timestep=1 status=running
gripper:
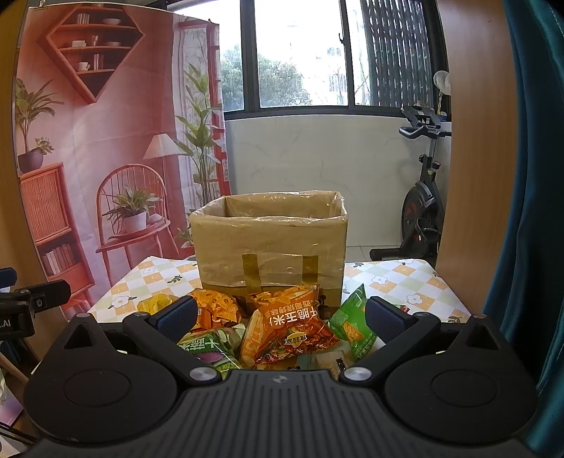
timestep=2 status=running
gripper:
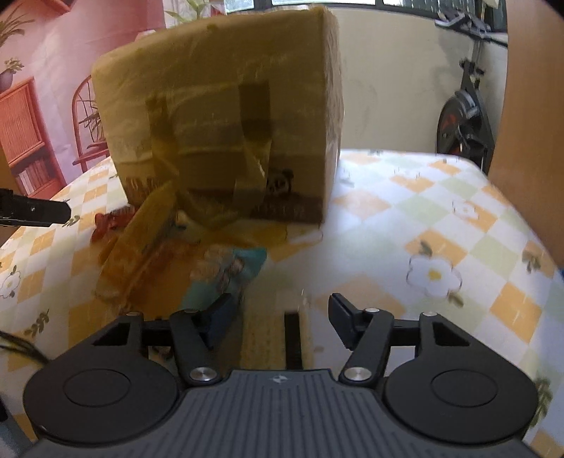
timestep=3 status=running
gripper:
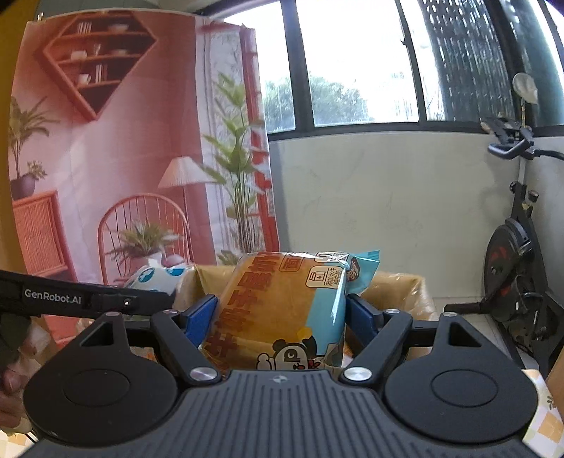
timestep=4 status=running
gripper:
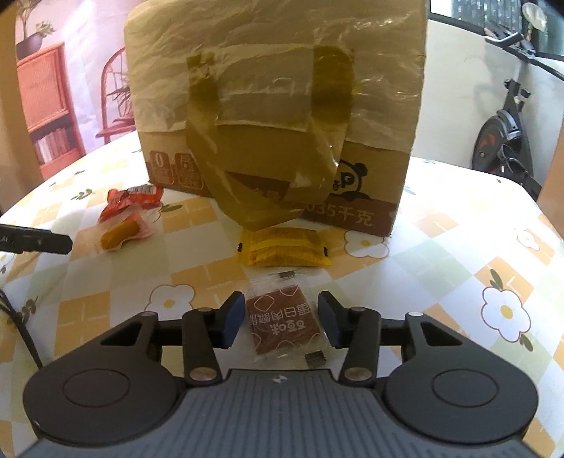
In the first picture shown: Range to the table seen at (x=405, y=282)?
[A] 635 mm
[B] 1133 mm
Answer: [A]
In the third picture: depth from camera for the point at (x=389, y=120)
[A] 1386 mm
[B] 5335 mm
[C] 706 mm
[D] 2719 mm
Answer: [A]
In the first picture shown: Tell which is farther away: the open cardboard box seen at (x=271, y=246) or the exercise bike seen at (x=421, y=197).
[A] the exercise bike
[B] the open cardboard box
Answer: [A]
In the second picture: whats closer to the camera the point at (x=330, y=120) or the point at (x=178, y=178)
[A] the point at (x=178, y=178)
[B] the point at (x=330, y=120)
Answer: [B]
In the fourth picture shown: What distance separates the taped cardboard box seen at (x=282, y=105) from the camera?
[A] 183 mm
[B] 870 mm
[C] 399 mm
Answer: [A]
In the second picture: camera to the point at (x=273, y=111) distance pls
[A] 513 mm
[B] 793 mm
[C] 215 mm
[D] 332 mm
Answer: [C]
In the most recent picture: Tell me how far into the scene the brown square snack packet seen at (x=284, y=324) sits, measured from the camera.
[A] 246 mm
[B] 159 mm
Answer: [B]
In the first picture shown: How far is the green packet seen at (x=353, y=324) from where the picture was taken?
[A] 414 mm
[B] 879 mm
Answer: [A]
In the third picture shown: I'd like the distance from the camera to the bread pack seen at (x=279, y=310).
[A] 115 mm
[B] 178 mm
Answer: [A]
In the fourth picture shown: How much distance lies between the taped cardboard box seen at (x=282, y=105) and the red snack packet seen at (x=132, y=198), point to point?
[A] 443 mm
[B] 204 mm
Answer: [B]
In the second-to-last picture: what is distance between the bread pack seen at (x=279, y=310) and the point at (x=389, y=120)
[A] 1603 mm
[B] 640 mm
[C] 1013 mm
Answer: [A]
